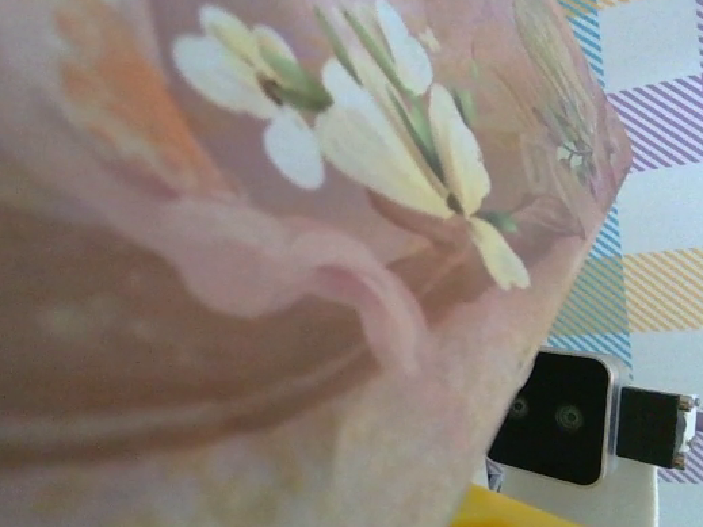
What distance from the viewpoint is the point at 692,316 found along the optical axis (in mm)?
564

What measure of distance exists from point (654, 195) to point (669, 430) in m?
0.482

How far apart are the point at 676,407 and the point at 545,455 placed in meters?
0.043

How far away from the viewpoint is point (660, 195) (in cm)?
56.8

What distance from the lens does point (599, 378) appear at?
0.551 feet

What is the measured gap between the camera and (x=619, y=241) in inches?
23.18

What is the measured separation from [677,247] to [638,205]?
0.060m

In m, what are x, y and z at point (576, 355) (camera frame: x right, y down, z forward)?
(0.075, 0.031, 0.175)

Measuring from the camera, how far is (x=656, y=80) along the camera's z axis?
22.08 inches

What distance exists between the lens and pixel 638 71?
0.567 m

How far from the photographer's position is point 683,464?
161 mm

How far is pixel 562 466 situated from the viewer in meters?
0.170

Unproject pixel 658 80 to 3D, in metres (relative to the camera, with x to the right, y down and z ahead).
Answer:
(0.321, -0.191, 0.560)

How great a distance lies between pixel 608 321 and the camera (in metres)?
0.600

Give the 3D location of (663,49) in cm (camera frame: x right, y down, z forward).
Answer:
(32.2, -22.1, 55.6)

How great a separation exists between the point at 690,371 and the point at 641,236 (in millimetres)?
157
